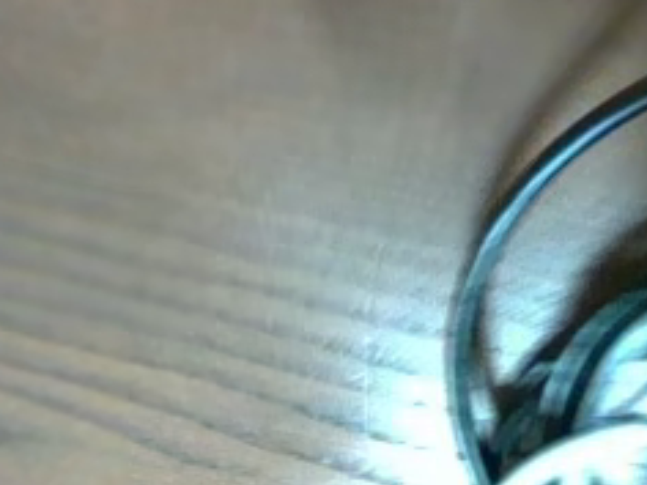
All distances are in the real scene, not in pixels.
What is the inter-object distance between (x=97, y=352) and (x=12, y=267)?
0.024 metres

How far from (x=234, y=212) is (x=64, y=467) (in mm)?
74

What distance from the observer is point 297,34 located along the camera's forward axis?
0.168 metres

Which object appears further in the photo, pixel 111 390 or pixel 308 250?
pixel 111 390

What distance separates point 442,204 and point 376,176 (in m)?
0.013

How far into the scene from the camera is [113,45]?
17.9 centimetres

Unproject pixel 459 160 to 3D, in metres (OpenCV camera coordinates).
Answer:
(0.025, -0.015, 0.163)

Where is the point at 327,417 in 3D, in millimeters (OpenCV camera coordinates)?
(1, 36, 184)

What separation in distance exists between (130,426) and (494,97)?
0.105m

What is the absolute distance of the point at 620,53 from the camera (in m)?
0.150

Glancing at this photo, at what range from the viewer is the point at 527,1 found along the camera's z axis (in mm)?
153

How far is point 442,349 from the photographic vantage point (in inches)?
6.79

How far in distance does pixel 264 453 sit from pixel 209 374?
20 mm

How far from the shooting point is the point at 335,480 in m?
0.187

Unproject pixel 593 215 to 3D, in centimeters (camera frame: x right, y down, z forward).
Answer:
(4.9, -0.5, 15.7)

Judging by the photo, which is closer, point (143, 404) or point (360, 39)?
point (360, 39)

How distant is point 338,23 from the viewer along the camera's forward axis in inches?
6.49

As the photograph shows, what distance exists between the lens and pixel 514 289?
16.5cm

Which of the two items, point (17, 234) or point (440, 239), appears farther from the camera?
point (17, 234)

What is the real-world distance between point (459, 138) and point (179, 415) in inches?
3.32

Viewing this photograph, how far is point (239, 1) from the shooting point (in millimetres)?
169
